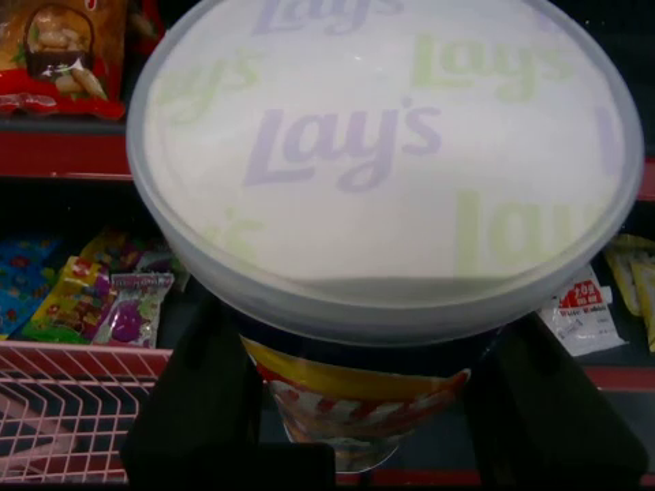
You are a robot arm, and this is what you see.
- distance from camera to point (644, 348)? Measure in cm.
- 74.9 centimeters
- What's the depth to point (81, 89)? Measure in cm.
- 40.9 centimeters
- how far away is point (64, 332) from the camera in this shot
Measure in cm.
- 70.3 centimeters
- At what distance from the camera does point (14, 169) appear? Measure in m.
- 0.406 meters
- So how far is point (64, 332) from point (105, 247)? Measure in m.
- 0.189 meters
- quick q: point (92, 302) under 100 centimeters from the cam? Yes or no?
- yes
